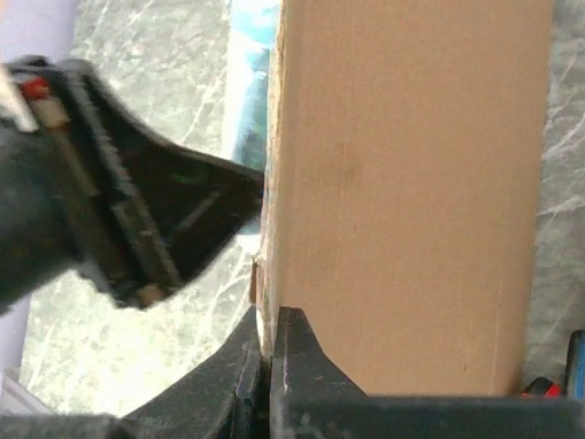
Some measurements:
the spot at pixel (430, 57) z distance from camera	8.8 inches.
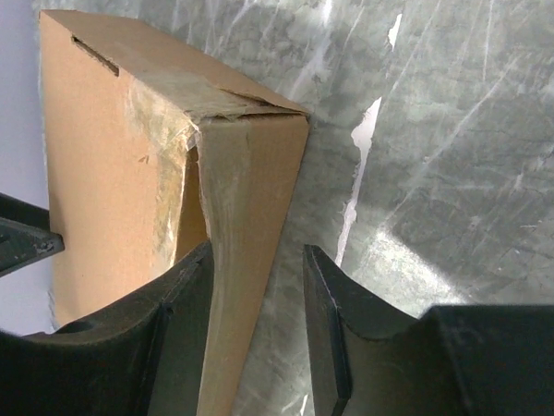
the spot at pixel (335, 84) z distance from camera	6.5 inches.
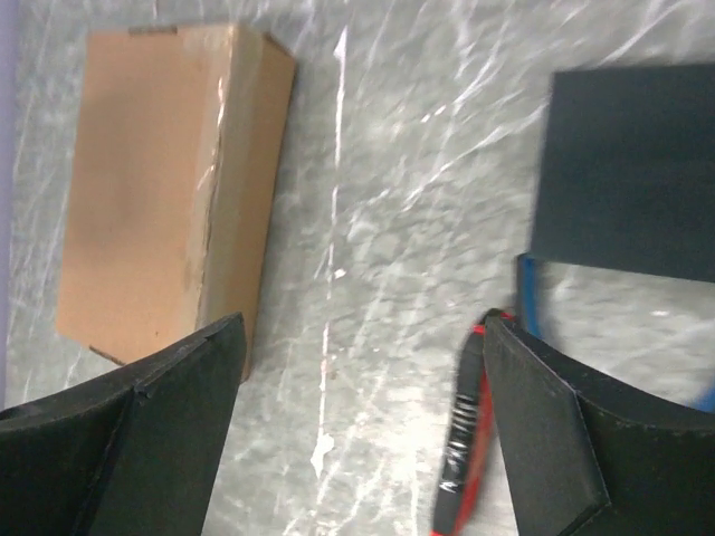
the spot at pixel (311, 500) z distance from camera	14.4 inches.
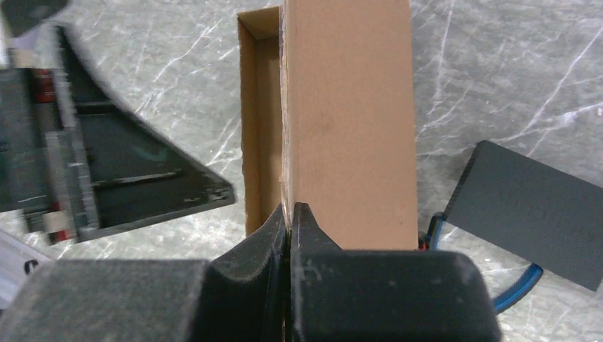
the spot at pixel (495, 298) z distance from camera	13.5 inches.
